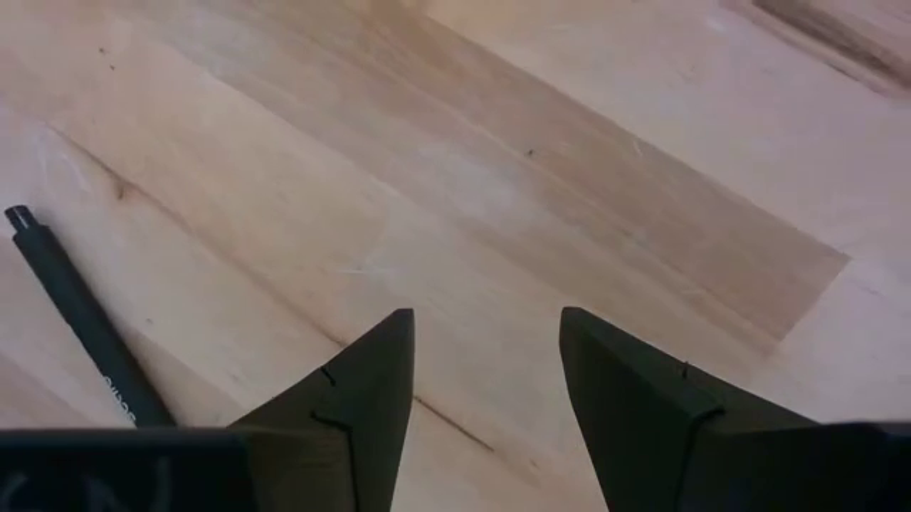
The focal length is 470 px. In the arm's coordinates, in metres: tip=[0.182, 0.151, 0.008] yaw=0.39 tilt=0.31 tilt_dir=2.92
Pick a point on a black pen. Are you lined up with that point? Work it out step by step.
Black pen: at (39, 246)
Going straight down, the gripper lands at: (511, 310)
Error right in the picture ≈ -0.156 m
Error up in the picture ≈ 0.012 m
Picture right, in the arm's axes = (cos(yaw), sin(yaw)) = (cos(0.39), sin(0.39)) = (0.925, 0.380)
Picture up, in the arm's axes = (-sin(yaw), cos(yaw)) = (-0.380, 0.925)
Move = error right × picture right + error up × picture up = -0.156 × (0.925, 0.380) + 0.012 × (-0.380, 0.925) = (-0.149, -0.048) m
Goal = tip + move = (0.182, 0.151) + (-0.149, -0.048) = (0.033, 0.103) m
Length of the move = √((-0.149)² + (-0.048)²) = 0.157 m
Lined up (within 0.02 m)? 0.157 ≥ 0.02, so no
